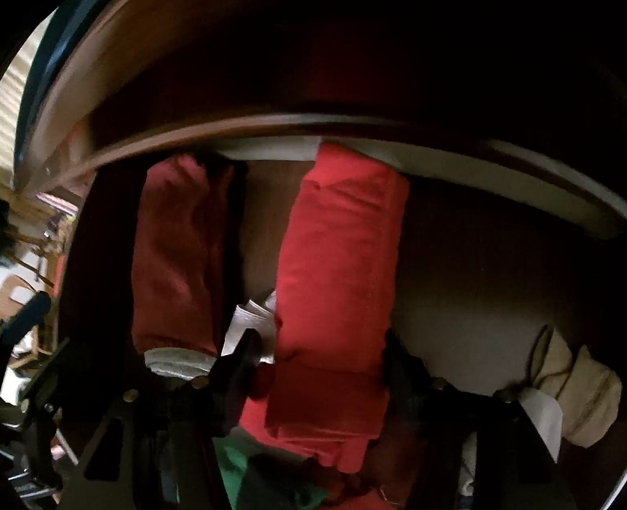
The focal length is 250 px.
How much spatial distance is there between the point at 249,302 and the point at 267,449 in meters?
0.099

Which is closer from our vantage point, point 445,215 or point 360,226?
point 360,226

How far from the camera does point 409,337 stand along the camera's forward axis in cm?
11.5

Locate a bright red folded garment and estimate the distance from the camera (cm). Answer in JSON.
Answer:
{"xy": [338, 275], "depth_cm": 9.8}

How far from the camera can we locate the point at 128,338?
0.167 m

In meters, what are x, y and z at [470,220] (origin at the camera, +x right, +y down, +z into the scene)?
(0.090, -0.021, 0.121)

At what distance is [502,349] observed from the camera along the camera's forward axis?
3.93 inches

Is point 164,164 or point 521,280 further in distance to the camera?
point 164,164

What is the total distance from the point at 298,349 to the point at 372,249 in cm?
5.1

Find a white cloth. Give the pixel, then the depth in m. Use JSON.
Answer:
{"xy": [253, 319], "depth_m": 0.132}

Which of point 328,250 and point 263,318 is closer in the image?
point 328,250

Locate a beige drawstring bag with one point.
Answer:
[576, 392]

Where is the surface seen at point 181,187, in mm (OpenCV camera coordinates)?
(-83, -44, 137)

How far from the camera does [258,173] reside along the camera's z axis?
0.528 ft

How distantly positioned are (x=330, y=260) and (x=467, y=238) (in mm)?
83

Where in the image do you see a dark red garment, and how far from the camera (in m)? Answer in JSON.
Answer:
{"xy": [177, 267], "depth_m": 0.125}

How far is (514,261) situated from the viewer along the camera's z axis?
0.358 feet

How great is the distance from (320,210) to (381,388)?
0.264 ft

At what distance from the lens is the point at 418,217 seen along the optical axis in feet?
0.423

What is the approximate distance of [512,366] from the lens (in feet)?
0.312

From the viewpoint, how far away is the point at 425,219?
5.03 inches
